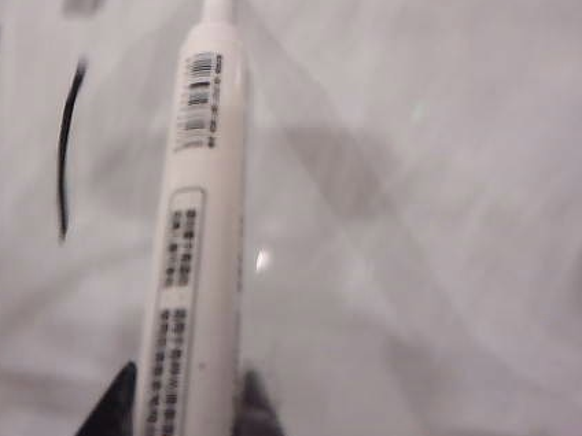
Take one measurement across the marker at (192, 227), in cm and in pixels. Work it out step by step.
Actual span ≈ 1.5 cm
Edges: (156, 224), (244, 232)
Span in pixels = sqrt((244 - 156)^2 + (232 - 224)^2) = 88 px
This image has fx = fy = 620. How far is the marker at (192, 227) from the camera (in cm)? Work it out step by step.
Depth = focal length * actual span / span in pixels = 620 * 1.5 / 88 = 10.6 cm
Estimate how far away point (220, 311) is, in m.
0.094
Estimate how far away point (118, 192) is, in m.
0.181
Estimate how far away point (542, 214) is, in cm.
15.6
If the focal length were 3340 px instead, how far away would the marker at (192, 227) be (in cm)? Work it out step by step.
Depth = focal length * actual span / span in pixels = 3340 * 1.5 / 88 = 56.9 cm
